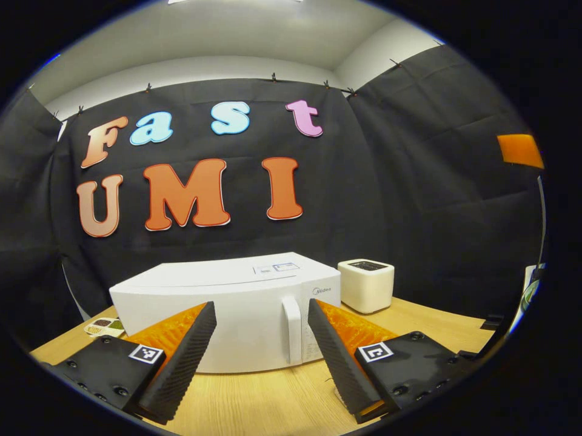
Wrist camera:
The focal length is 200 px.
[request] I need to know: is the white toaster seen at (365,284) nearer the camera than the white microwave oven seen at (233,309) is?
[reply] nope
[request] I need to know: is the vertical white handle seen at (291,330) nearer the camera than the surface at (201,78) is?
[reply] yep
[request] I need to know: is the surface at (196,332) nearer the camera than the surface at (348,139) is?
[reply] yep
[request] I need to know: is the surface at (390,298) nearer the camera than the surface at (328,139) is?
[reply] yep
